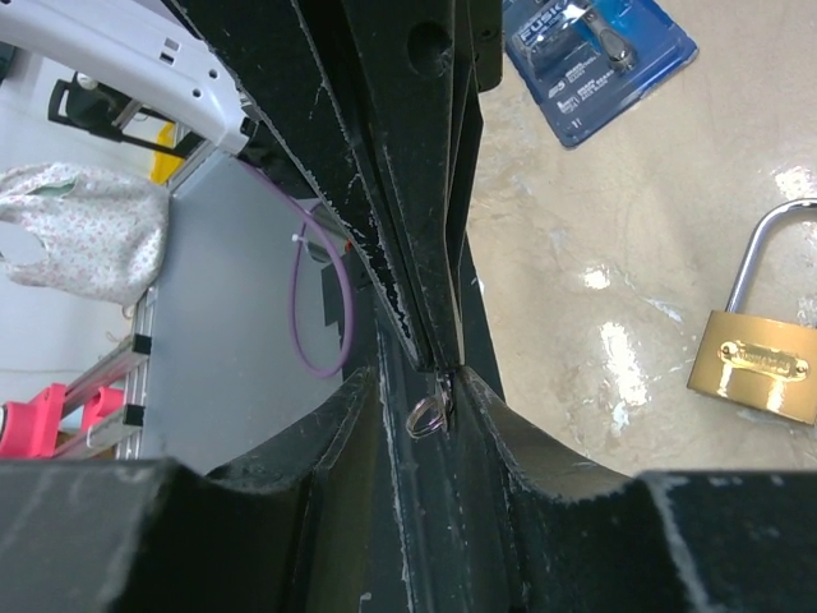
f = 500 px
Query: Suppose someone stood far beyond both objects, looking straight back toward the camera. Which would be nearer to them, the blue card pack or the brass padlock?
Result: the blue card pack
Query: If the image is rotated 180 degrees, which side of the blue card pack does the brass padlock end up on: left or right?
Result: left
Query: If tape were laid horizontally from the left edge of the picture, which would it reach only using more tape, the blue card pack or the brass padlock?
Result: the brass padlock
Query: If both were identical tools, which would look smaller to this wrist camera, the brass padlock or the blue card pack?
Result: the blue card pack
